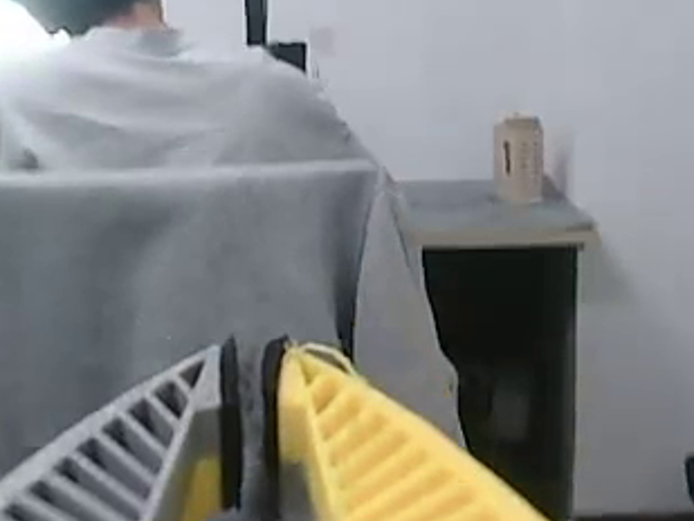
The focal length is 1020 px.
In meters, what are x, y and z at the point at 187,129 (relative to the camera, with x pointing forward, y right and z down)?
(0.956, -0.151, -0.124)

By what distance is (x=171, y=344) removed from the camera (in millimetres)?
805

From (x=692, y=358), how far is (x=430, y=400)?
1.432 metres

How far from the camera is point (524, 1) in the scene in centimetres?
230.8

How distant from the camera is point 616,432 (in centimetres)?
222.9

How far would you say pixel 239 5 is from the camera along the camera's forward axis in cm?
235.3

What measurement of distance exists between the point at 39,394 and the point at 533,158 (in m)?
1.627

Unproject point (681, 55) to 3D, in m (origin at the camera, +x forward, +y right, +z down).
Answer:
(2.041, 0.661, -0.408)

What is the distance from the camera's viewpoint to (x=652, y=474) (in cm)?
223.6

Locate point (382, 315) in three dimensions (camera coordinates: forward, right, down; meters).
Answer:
(0.876, 0.030, 0.046)

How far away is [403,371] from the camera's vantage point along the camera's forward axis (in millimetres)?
876

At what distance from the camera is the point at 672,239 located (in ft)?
6.994

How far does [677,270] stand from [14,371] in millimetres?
1634

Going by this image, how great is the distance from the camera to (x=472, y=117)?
7.786 ft

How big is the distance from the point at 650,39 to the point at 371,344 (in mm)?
1481

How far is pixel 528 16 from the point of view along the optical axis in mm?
2315

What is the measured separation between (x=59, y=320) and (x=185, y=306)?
98 mm
